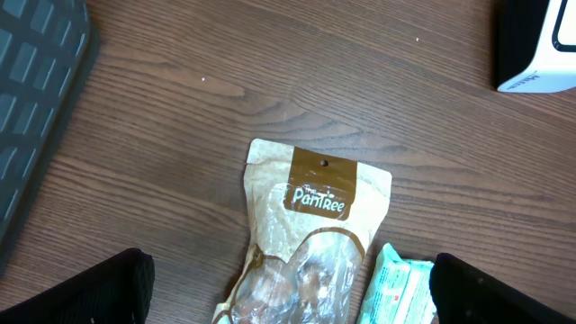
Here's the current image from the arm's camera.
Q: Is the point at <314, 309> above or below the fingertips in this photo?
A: below
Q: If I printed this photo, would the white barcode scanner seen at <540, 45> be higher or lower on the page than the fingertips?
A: higher
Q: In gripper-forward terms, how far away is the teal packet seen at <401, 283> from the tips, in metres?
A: ~0.135 meters
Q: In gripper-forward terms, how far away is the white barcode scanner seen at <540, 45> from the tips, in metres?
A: ~0.222 meters
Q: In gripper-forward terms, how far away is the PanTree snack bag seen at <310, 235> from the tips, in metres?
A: ~0.152 meters
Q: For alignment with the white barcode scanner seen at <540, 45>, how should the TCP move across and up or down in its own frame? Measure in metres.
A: right 0.236 meters, up 0.052 meters
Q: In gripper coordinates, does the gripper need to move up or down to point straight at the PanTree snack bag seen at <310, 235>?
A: down
